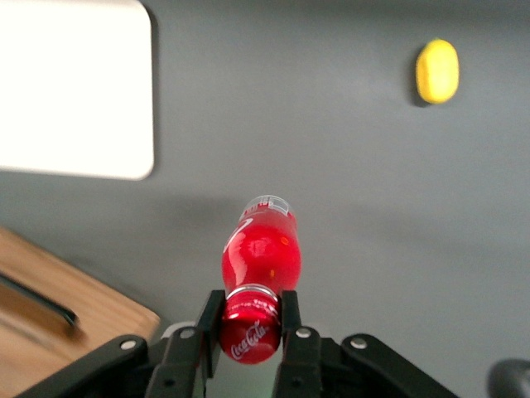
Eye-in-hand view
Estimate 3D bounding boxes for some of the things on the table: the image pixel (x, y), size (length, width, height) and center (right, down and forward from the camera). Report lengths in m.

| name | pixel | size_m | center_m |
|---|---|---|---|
| yellow oval object | [437, 65] | [0.082, 0.049, 0.048] | [0.242, -0.180, 0.452] |

